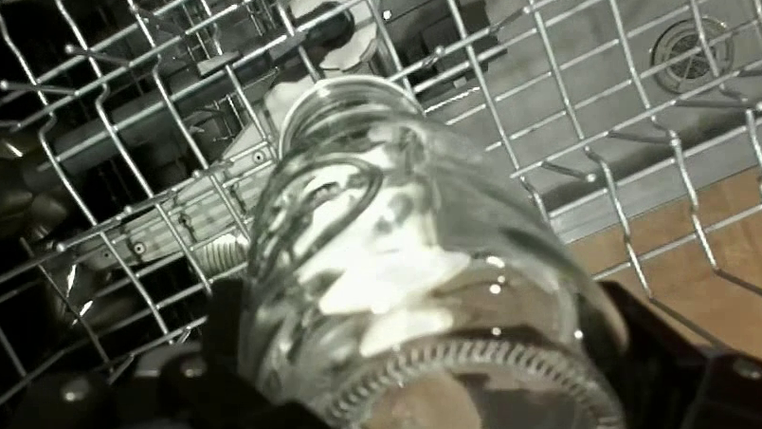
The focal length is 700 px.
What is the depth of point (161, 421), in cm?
11.3
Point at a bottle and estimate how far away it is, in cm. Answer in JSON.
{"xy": [426, 311], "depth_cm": 12.3}
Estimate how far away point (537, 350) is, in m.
0.120
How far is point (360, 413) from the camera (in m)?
0.121
